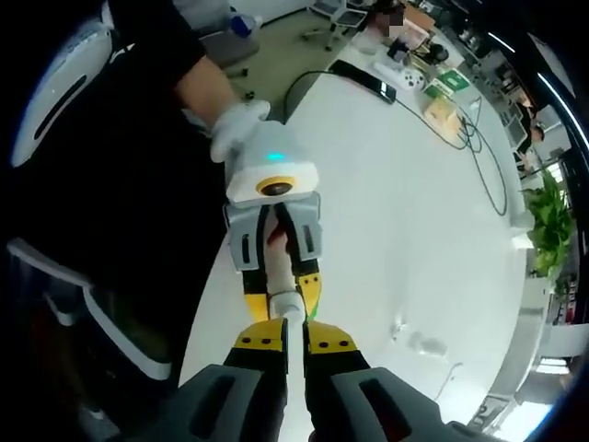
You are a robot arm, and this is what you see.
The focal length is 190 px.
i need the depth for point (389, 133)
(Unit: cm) Roughly 33.1 centimetres from the viewpoint.
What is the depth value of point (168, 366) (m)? Depth: 0.221 metres.
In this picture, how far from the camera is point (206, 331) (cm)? Roughly 21.1 centimetres.
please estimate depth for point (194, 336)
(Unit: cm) Roughly 20.5 centimetres from the viewpoint.
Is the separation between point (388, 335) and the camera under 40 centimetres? yes
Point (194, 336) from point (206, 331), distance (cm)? Approximately 2.2 centimetres.
